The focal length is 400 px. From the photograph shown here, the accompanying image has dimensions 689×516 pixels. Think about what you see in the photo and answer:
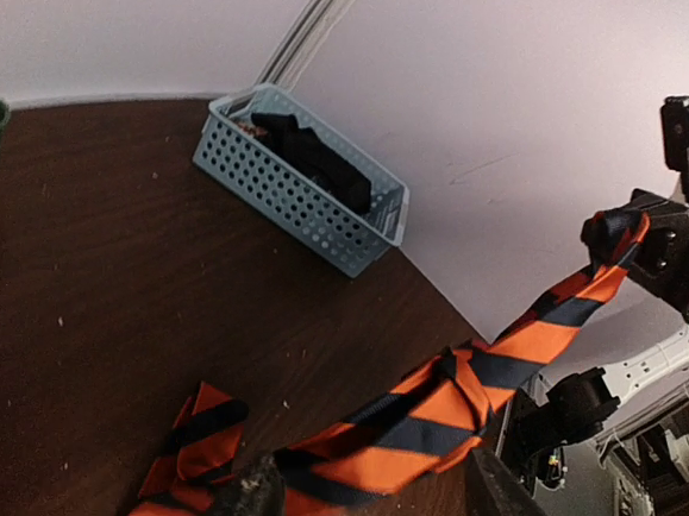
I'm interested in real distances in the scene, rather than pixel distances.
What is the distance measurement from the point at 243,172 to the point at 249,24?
321mm

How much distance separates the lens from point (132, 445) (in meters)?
0.236

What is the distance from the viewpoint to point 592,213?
57.3cm

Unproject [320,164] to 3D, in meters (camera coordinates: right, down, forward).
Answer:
(-0.037, -0.144, 0.609)

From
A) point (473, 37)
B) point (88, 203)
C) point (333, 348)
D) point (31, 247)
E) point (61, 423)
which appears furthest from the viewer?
point (473, 37)

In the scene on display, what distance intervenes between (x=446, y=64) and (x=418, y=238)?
1.047 ft

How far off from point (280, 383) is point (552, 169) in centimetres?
53.1

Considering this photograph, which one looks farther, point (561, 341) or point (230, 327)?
point (230, 327)

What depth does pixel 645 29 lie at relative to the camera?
438 millimetres

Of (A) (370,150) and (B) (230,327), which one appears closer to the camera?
(B) (230,327)

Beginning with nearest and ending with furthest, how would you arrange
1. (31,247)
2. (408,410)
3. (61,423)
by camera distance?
(408,410) < (61,423) < (31,247)

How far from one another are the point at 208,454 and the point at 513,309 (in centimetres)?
59.2

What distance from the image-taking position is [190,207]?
43.5 cm

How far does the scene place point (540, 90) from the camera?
21.88 inches

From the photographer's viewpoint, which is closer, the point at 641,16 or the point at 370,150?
the point at 641,16

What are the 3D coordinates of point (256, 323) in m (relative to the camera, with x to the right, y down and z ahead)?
(-0.087, 0.065, 0.386)

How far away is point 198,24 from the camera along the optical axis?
51.5 centimetres

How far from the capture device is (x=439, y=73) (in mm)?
623

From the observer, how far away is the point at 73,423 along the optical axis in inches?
8.57

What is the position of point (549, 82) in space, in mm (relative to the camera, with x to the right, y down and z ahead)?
(326, -286, 544)

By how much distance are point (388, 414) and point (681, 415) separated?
1623 mm

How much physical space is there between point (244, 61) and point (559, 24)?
1.820 ft

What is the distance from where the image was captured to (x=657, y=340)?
1.882 ft
